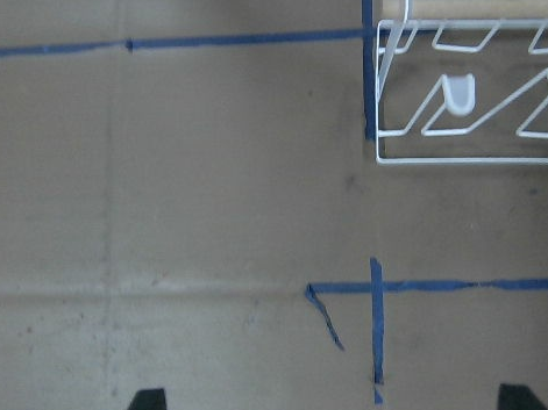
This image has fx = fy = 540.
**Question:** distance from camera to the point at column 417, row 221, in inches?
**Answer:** 19.4 inches.

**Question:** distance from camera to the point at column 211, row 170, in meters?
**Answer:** 0.517 meters.

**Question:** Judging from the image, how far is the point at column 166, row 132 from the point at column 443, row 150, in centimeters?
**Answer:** 26.2 centimeters.

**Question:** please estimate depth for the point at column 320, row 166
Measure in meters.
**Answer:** 0.507 meters.

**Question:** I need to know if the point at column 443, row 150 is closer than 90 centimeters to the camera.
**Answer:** Yep.

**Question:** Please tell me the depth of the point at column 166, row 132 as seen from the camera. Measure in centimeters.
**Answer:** 52.6 centimeters.

